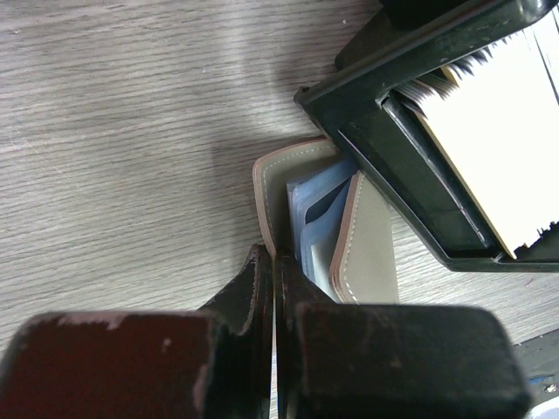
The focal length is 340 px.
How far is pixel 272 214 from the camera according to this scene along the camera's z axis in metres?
0.13

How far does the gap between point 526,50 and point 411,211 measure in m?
0.06

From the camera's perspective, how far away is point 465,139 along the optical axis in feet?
0.35

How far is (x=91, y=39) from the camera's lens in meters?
0.11

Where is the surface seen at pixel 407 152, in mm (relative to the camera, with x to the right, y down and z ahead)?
(43, -20, 115)

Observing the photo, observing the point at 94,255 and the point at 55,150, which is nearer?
the point at 55,150

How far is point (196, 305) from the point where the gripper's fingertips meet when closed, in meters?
0.05

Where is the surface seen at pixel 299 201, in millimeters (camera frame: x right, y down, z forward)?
(7, -4, 123)

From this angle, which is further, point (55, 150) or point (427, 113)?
point (55, 150)

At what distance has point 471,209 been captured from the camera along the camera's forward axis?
0.13 metres

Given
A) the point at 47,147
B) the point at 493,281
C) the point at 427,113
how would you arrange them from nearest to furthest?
the point at 427,113
the point at 47,147
the point at 493,281

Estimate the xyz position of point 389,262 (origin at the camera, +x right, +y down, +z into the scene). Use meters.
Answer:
(0.049, 0.023, 0.153)

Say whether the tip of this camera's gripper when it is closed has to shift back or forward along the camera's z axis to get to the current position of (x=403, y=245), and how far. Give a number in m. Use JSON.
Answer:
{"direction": "forward", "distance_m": 0.046}

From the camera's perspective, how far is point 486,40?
0.279ft

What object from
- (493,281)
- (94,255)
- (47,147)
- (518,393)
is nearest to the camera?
(518,393)

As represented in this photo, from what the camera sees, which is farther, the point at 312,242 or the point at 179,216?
the point at 179,216

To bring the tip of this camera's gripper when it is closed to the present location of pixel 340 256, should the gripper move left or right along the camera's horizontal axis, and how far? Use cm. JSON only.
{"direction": "right", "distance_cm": 2.6}

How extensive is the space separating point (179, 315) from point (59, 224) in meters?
0.13

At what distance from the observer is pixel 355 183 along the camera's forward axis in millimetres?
134

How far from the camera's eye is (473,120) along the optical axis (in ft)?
0.34

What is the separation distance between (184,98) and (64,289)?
0.322 ft

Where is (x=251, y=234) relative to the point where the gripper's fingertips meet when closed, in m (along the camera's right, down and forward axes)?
(-0.010, -0.007, 0.014)

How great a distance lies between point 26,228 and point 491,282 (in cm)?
27.0

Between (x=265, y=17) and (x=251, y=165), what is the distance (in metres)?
0.06

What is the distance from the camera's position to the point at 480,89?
100 mm

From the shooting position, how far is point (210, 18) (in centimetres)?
12.0

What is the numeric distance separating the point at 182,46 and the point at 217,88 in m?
0.02
